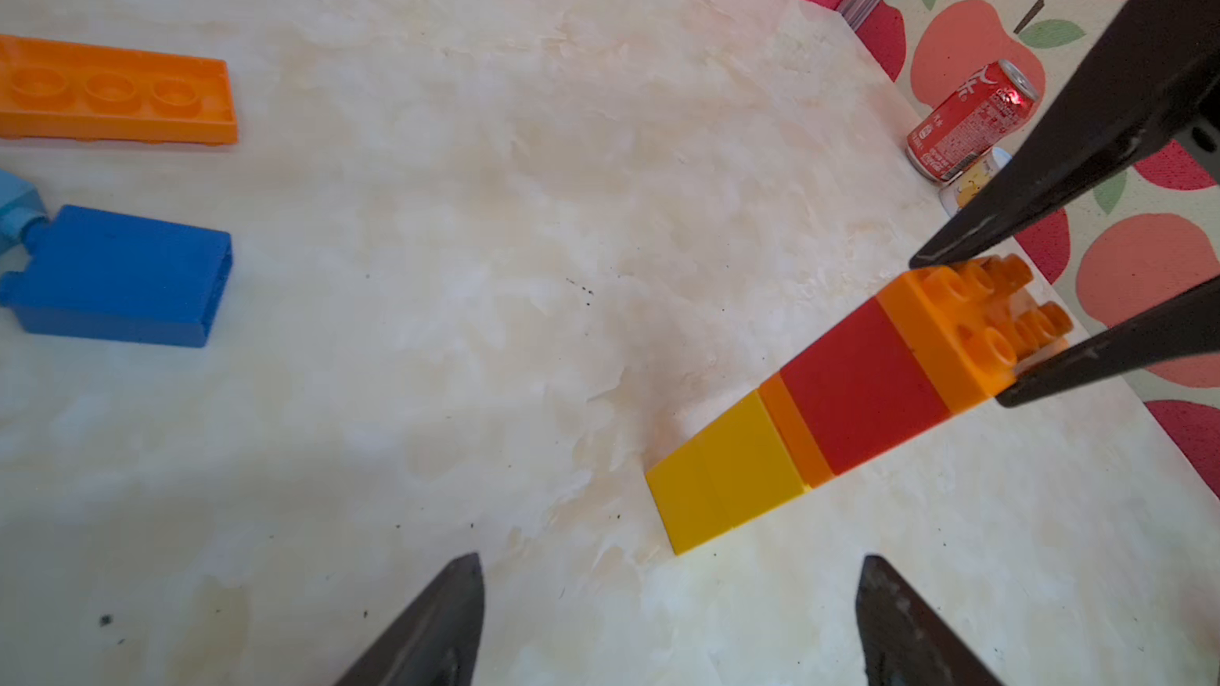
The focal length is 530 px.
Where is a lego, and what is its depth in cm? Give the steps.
Location: (124, 278)
Edges: (103, 338), (124, 215)
Span in the image = √((124 − 103)² + (338 − 215)²) = 125 px
Physical span ≈ 3.4 cm
Depth = focal length × physical span ÷ span in the image = 530 × 3.4 ÷ 125 = 14.4 cm
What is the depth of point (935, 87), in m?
0.751
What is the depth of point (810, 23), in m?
0.663
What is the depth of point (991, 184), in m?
0.123
